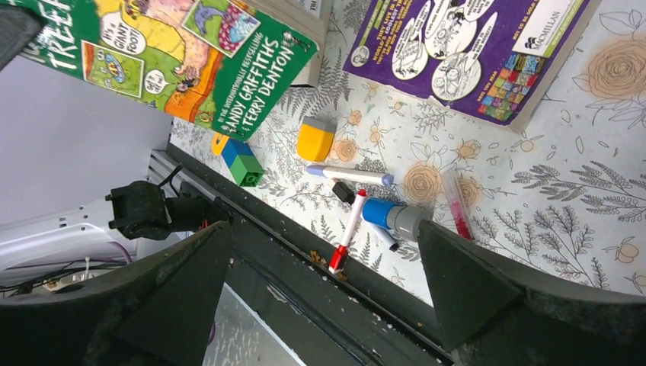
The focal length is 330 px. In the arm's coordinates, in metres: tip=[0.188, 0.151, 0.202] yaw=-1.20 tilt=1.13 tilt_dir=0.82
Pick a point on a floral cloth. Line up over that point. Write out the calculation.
Floral cloth: at (552, 179)
Where the gripper would land: (477, 218)
Gap right in the picture: about 0.059 m
Gap up in the picture: about 0.032 m
Picture right, in the arm's axes = (cos(yaw), sin(yaw)) = (cos(-1.20), sin(-1.20)) = (0.362, -0.932)
Picture up, in the arm's axes = (-sin(yaw), cos(yaw)) = (0.932, 0.362)
Move = gap right * picture right + gap up * picture up = 0.059 * (0.362, -0.932) + 0.032 * (0.932, 0.362) = (0.051, -0.043) m
Target = tip + move = (0.188, 0.151) + (0.051, -0.043) = (0.239, 0.108) m
Length of the move = sqrt(0.051^2 + (-0.043)^2) = 0.067 m
Lined up already (within 0.02 m)? 0.067 >= 0.02, so no
